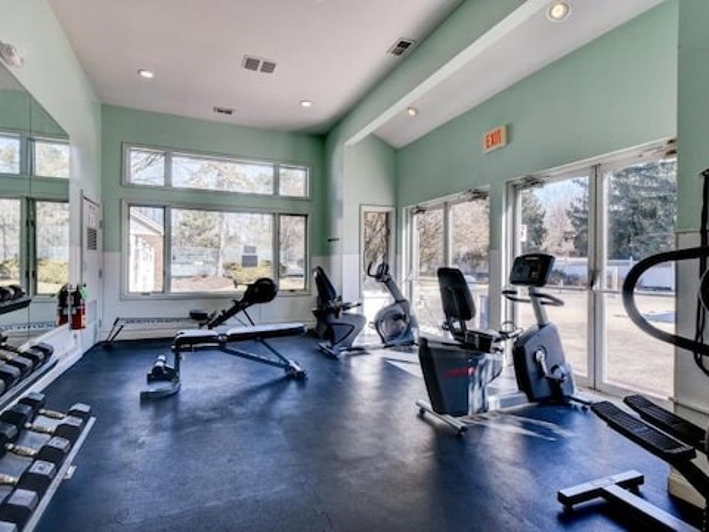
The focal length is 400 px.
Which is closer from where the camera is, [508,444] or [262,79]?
[508,444]

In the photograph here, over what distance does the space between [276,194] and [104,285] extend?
3.15 m

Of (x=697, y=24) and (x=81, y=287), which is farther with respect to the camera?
(x=81, y=287)

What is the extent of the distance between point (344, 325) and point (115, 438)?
315cm

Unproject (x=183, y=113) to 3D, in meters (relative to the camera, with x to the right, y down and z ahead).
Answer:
(-2.76, -2.46, 6.17)

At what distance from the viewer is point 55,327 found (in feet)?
12.6

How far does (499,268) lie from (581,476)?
2667 mm

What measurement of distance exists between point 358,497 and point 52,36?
4.84 metres

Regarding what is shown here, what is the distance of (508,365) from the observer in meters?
4.76

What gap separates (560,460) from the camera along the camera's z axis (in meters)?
2.60

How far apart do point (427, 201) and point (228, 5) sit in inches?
146

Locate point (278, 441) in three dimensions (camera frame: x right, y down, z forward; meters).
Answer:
(-0.53, 1.22, 2.71)

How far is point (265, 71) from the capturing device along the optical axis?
16.3ft

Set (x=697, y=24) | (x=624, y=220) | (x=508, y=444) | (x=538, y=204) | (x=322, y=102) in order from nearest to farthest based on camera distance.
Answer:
(x=697, y=24), (x=508, y=444), (x=624, y=220), (x=538, y=204), (x=322, y=102)

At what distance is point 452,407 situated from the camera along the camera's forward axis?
10.1 ft

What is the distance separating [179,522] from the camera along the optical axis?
1.83 metres

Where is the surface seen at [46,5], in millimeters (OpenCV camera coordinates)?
(-2907, -2459, 3512)

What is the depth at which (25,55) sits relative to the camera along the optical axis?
3.08 m

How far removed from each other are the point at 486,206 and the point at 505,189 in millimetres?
456

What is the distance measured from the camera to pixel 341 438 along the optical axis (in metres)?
2.80

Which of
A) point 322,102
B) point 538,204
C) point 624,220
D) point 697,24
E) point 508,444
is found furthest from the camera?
point 322,102

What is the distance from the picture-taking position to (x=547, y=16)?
357 cm

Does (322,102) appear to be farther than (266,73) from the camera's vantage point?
Yes
